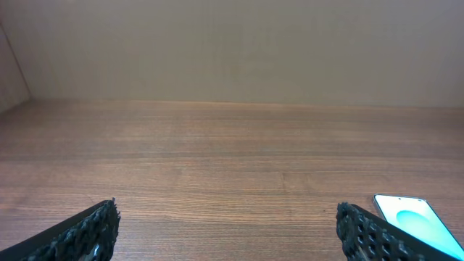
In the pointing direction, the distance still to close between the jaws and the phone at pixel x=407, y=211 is 0.160 m.
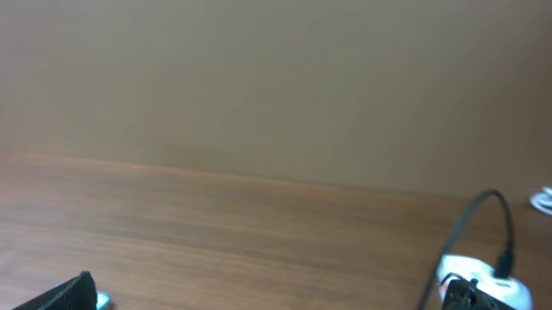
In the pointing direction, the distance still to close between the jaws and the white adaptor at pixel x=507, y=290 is 0.175 m.
